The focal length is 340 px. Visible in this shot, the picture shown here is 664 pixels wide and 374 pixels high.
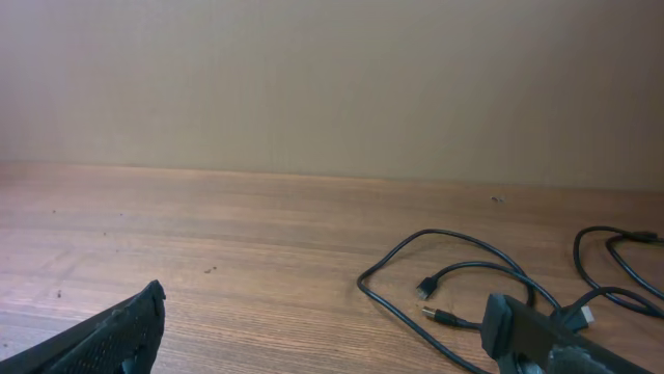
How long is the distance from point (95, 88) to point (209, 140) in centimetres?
24.0

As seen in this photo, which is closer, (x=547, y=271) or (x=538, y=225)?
(x=547, y=271)

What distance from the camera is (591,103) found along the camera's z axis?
51.7cm

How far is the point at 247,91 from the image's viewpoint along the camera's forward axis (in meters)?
0.600

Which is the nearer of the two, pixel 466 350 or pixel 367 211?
pixel 466 350

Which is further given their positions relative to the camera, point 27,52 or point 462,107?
point 27,52

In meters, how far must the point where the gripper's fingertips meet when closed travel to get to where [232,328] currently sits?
0.264

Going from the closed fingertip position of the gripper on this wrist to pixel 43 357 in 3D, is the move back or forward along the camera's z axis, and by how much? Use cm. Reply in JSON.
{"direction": "back", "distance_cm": 3.7}

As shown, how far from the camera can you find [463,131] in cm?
56.9

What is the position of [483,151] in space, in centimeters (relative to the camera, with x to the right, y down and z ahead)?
(26.8, -6.0, 57.7)

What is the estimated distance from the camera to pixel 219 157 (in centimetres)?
66.8

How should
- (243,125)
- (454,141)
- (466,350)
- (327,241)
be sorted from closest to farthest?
1. (466,350)
2. (327,241)
3. (454,141)
4. (243,125)

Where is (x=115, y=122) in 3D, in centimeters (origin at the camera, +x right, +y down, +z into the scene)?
(-42.8, -12.8, 67.1)

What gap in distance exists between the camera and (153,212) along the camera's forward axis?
1.736 ft

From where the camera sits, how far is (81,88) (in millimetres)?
651

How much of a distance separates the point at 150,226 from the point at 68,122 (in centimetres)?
39.3

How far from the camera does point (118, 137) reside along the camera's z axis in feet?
2.249

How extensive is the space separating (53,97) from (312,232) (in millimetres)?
617

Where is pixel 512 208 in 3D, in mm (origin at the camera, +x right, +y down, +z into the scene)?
(283, 34, 517)

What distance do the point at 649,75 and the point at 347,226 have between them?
496 millimetres

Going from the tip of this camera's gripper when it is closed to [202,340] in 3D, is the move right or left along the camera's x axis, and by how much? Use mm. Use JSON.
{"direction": "left", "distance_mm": 116}

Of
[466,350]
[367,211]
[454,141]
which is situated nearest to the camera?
[466,350]

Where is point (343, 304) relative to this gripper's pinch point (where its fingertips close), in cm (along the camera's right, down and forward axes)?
(1.6, 8.7, 25.1)

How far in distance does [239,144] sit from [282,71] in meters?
0.167

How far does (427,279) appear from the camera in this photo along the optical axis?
368mm

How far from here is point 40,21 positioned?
60.5cm

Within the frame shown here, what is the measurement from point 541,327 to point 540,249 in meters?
0.415
